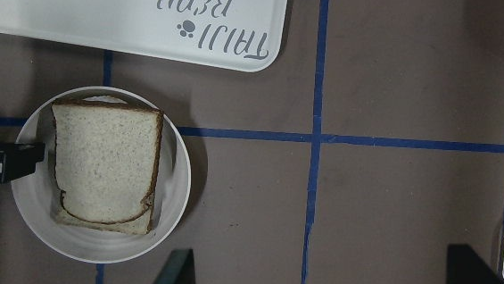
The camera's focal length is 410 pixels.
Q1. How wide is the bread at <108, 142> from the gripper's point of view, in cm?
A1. 10.6

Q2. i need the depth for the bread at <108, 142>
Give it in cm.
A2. 43.6

